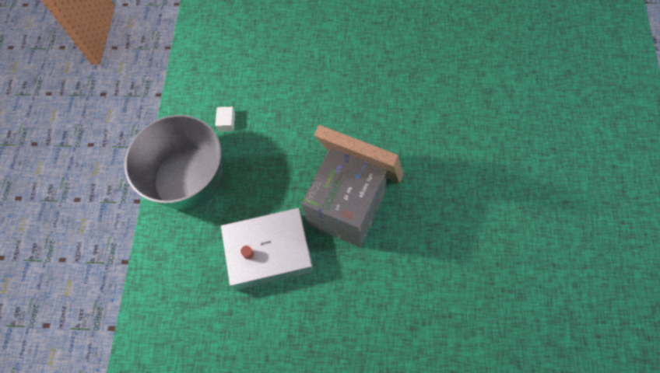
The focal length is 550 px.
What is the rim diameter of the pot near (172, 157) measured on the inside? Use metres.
0.137
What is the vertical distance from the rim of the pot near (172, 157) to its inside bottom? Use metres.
0.074
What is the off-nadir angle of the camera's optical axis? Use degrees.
23
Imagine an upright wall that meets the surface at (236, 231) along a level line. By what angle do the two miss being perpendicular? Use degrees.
0
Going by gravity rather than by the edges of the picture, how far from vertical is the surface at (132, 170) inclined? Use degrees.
11
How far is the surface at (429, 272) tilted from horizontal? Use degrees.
0
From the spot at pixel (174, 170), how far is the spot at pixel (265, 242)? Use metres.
0.206
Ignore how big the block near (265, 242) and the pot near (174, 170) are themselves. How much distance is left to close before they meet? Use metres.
0.050
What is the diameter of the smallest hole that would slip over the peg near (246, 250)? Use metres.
0.016
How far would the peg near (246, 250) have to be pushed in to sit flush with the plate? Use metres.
0.018
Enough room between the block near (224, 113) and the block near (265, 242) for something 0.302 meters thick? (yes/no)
no
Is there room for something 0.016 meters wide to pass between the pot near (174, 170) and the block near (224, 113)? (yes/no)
yes
